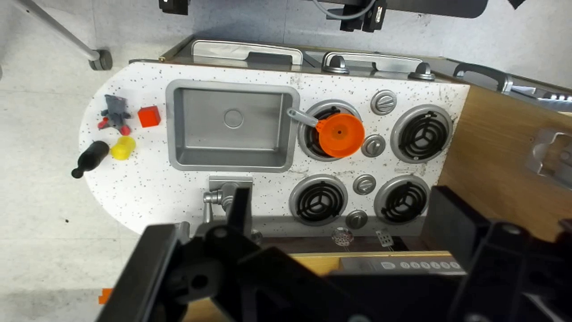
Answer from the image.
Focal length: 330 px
Operator: What is the depth value of the yellow toy at (123, 148)? Report lengths in centimeters. Number only.
Robot: 60.7
Operator: What is the depth value of the sink at (232, 167)? Report lengths in centimeters. Number only.
Robot: 67.8
Operator: What is the depth value of the mouse plush toy at (115, 111)? Report lengths in centimeters. Number only.
Robot: 57.4
Operator: What is the depth value of the orange pot at (341, 134)? Report lengths in centimeters. Number only.
Robot: 64.3
Operator: What is the depth value of the black bottle at (91, 158)? Report lengths in centimeters. Number only.
Robot: 58.0
